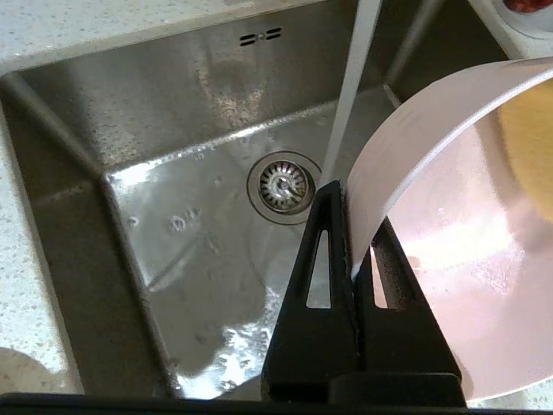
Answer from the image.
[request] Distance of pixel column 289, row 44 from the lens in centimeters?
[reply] 46.1 cm
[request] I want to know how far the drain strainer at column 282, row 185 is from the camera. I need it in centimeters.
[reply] 56.2 cm
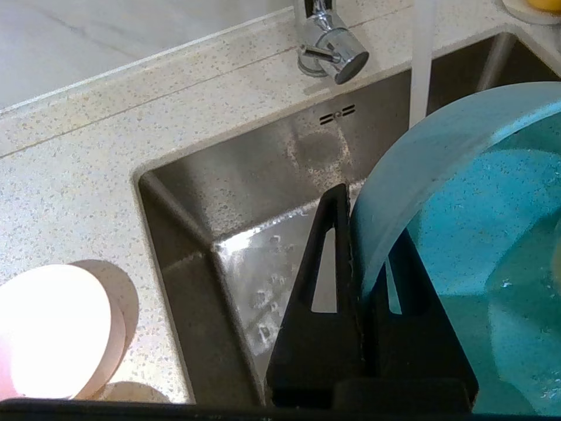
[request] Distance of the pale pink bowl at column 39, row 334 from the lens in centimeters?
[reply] 38.3 cm
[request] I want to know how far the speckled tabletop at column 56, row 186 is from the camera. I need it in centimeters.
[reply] 46.6 cm
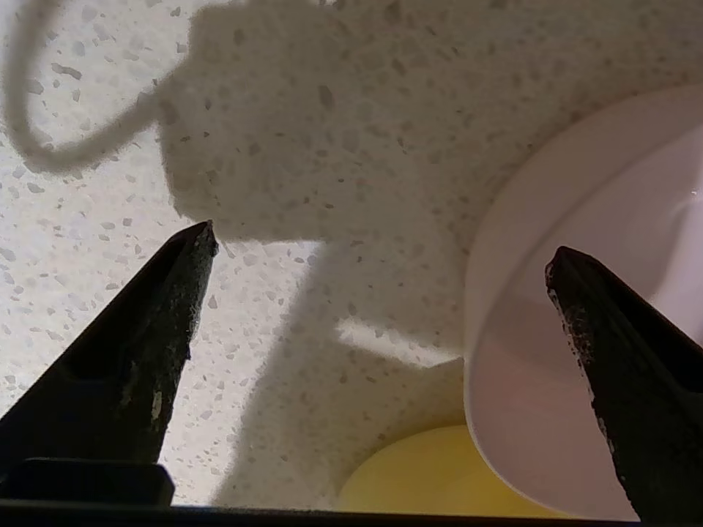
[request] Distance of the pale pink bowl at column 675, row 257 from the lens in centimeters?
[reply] 16.0 cm
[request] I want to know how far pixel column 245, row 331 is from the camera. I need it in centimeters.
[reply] 18.3 cm
